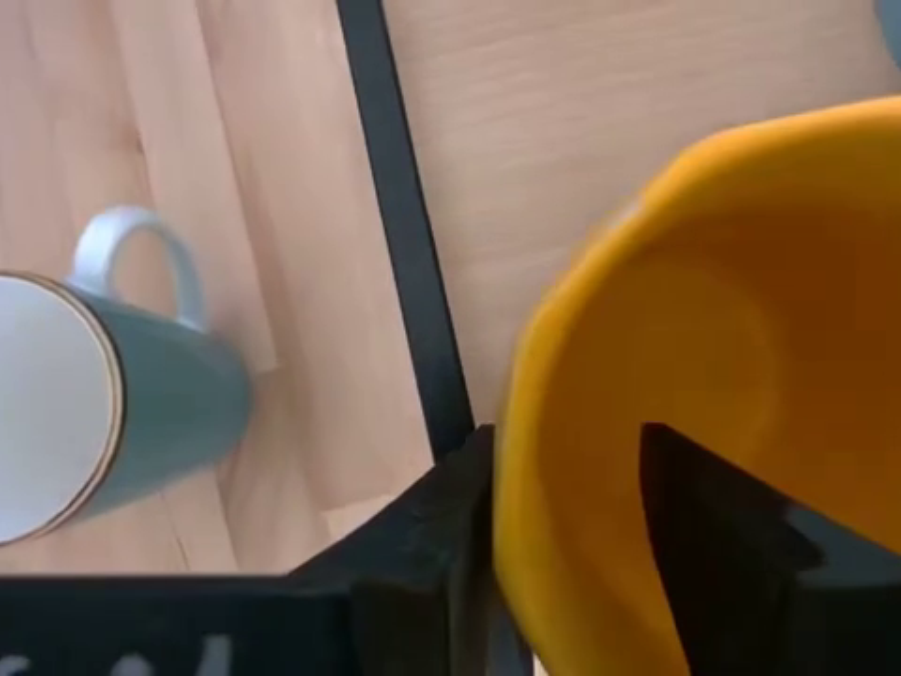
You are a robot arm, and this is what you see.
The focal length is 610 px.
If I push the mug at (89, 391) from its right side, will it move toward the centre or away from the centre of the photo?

away from the centre

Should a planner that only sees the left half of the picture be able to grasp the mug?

yes

